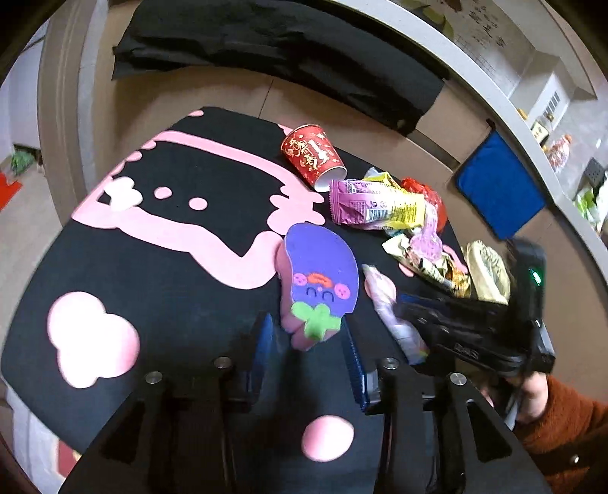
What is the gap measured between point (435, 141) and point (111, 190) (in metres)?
0.565

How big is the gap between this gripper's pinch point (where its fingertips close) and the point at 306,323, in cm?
2.7

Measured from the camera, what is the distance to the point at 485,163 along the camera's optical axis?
1.307 feet

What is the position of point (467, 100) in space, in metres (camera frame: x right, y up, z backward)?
(0.338, 0.325, -0.315)

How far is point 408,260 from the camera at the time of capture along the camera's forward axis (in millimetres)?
280

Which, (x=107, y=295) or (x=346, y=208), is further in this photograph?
(x=346, y=208)

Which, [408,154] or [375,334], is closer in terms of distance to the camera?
[375,334]

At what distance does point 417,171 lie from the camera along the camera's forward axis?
1.499ft

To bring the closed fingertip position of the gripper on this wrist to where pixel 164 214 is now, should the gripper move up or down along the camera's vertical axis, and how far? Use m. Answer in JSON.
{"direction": "up", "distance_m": 0.076}

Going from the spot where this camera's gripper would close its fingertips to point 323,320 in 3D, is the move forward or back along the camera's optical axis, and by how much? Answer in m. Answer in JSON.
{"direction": "forward", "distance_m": 0.031}

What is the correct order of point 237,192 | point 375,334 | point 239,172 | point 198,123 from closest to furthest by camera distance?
point 375,334 < point 237,192 < point 239,172 < point 198,123

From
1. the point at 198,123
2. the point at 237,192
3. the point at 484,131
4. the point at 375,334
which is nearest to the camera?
the point at 375,334

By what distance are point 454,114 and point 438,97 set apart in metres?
0.054

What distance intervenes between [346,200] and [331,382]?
0.190m

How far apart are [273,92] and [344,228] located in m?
0.309

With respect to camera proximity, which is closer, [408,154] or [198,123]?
[198,123]

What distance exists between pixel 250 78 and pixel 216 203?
0.306m

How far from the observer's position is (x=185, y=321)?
0.496 feet

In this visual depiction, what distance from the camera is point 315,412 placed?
0.147m

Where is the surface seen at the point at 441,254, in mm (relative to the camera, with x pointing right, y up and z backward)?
(192, 3, -290)

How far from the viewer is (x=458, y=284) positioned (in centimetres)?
27.8

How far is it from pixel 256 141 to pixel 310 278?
0.271 meters

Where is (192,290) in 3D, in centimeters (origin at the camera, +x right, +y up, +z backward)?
(-8.8, -2.7, -16.7)

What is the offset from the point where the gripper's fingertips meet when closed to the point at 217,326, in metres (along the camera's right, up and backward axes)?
(-0.065, -0.017, -0.029)

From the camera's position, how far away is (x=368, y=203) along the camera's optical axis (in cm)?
25.4

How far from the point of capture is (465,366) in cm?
13.8

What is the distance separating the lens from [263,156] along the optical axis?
31.7 cm
